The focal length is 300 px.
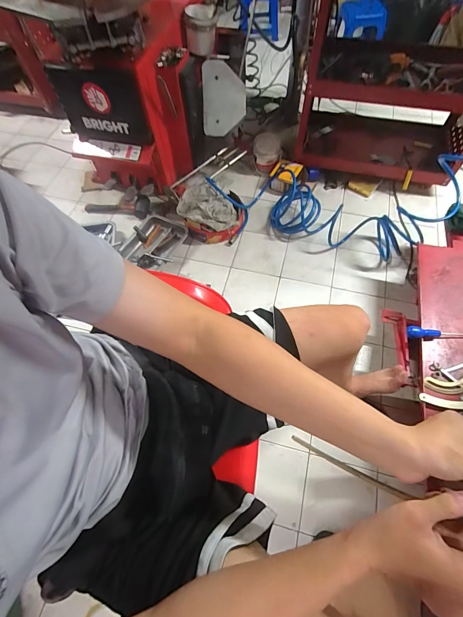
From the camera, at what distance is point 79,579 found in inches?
15.36

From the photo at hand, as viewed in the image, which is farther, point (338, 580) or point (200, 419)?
point (200, 419)

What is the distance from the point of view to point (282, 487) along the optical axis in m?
0.878

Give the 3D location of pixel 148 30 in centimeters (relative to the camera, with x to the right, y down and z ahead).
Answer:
(-28.3, -95.1, 103.6)

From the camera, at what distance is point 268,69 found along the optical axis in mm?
1545

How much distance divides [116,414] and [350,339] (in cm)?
39.1

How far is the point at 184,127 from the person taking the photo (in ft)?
3.762

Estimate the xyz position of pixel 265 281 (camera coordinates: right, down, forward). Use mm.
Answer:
(131, -104, 1184)

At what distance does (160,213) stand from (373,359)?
3.318 feet

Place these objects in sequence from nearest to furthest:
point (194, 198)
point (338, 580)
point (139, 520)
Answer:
point (338, 580) < point (139, 520) < point (194, 198)

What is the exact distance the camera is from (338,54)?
1.164m

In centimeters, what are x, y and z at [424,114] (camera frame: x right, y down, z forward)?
(91.1, -91.6, 143.0)

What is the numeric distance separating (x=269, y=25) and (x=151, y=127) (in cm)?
144.1

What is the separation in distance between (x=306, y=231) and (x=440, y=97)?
0.589 meters

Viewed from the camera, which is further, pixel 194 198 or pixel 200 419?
pixel 194 198

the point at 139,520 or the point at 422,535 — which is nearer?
the point at 422,535

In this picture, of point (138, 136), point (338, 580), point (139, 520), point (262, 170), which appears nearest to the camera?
point (338, 580)

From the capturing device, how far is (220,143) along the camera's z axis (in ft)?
4.440

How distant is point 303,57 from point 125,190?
33.92 inches

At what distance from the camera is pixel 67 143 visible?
1489 millimetres

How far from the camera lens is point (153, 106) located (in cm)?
103.0

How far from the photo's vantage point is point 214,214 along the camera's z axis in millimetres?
1185

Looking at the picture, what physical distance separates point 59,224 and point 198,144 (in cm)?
113.4
